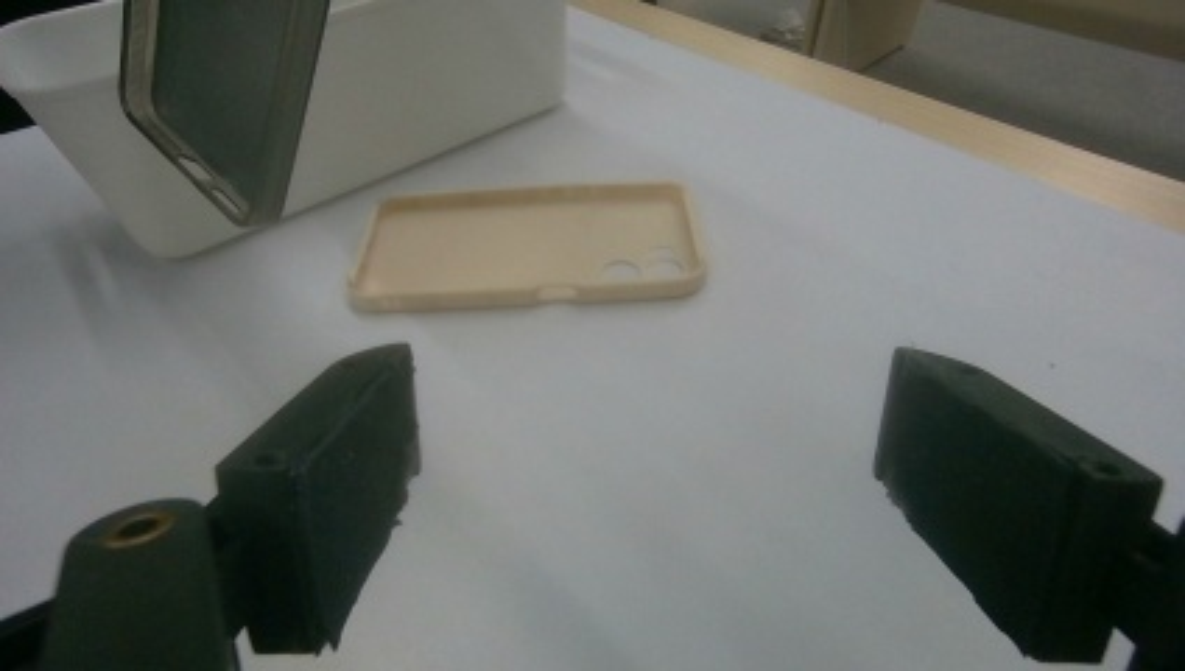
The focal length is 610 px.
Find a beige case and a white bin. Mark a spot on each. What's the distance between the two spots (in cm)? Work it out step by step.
Beige case: pixel (532, 244), depth ≈ 30.6 cm
White bin: pixel (420, 85), depth ≈ 33.1 cm
Gap in the image plane ≈ 11.1 cm
Depth gap = 33.1 − 30.6 = 2.5 cm
Distance = √(gap in the image plane² + depth gap²) = √(11.1² + 2.5²) = 11.4 cm
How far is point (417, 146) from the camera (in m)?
0.351
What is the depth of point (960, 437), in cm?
7.9
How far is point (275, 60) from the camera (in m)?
0.165
